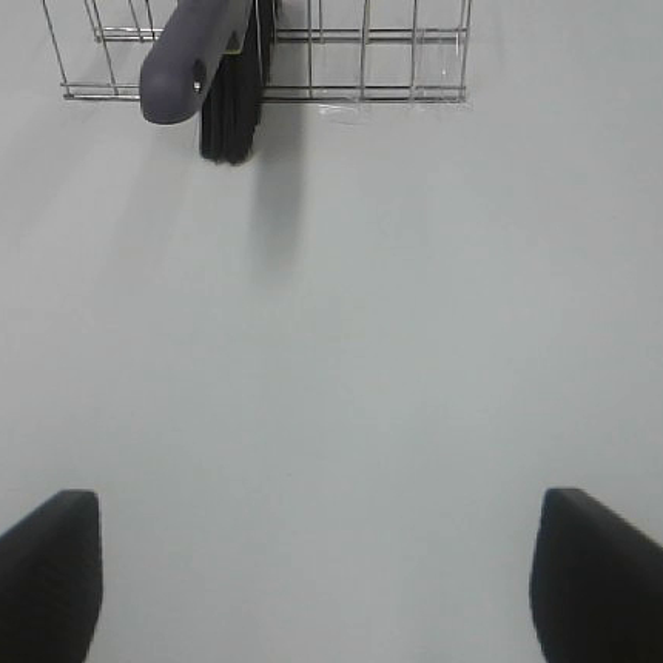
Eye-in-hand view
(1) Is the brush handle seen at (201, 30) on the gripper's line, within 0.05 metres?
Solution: No
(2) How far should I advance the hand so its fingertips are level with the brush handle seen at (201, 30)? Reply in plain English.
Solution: The brush handle seen at (201, 30): 0.315 metres.
